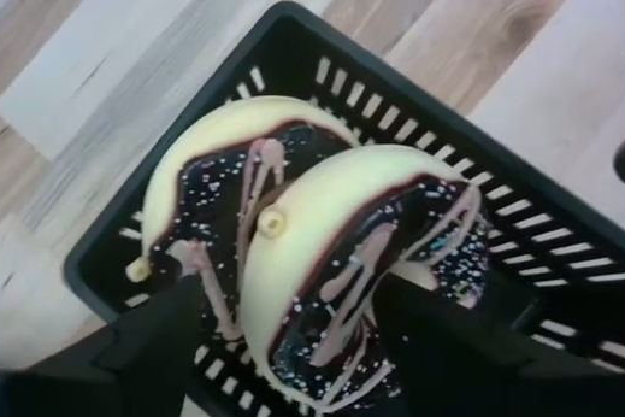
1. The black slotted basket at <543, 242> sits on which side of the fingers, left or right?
Right
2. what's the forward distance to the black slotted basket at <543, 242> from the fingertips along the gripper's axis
0.7 in
